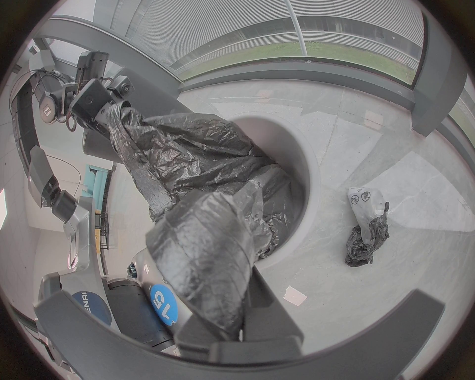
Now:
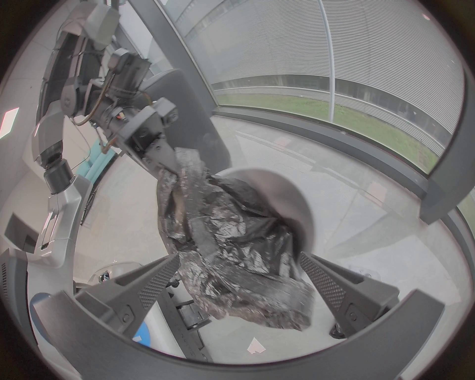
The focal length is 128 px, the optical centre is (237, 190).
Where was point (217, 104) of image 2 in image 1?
[180, 80]
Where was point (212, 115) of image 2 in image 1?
[179, 93]
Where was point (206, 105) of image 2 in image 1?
[167, 86]
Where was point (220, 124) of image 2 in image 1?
[189, 98]
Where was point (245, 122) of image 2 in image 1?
[211, 86]
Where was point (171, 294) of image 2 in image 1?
hidden
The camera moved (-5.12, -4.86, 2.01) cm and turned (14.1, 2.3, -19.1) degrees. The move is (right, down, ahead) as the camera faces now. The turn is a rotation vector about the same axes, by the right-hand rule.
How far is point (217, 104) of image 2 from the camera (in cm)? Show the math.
In image 1: (180, 80)
Lens distortion: too large to triangulate
Depth by eye: about 99.6 cm
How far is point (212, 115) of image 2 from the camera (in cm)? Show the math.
In image 1: (179, 93)
Lens distortion: too large to triangulate
Depth by eye: about 104.6 cm
